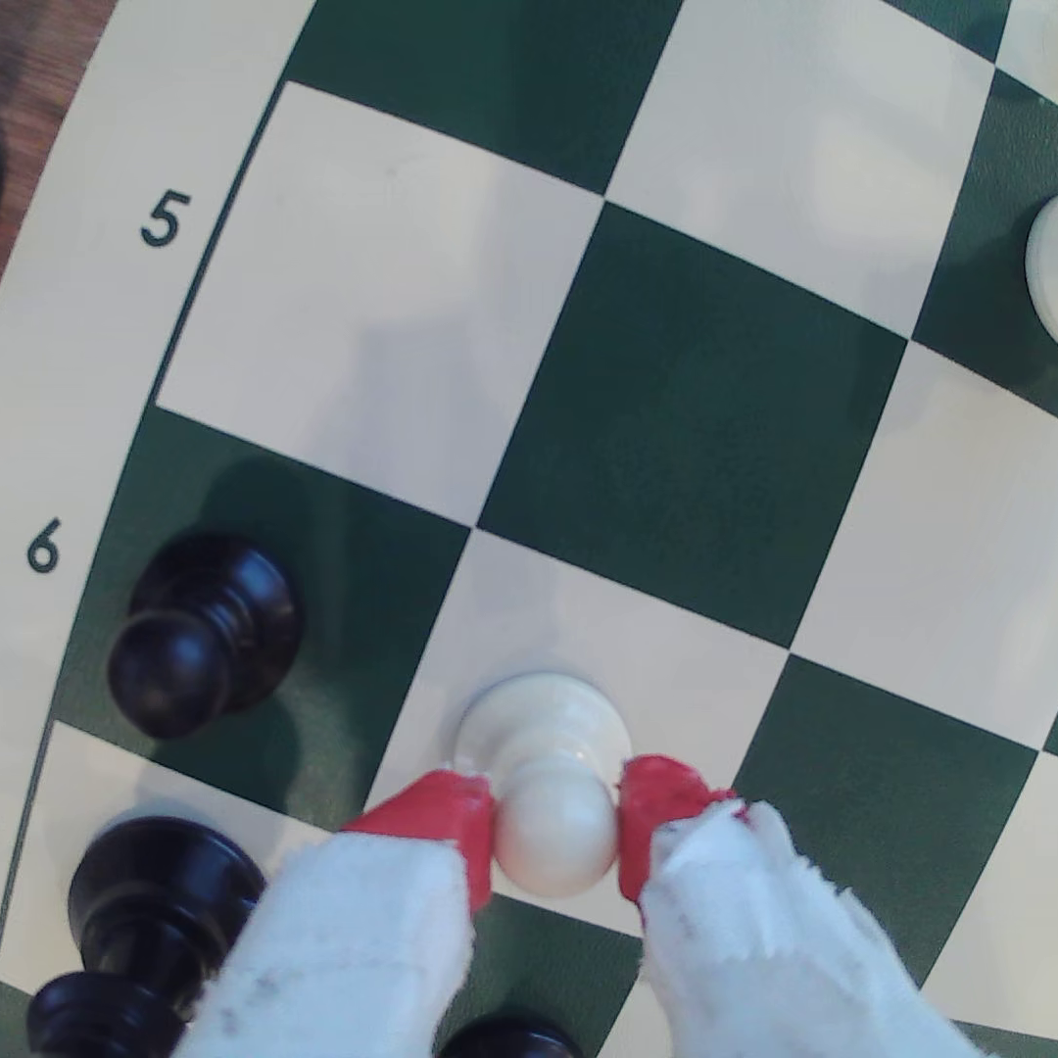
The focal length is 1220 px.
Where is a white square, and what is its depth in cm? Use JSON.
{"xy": [399, 251], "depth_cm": 12.2}
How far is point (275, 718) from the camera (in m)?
0.13
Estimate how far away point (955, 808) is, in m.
0.13
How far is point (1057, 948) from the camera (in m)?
0.14
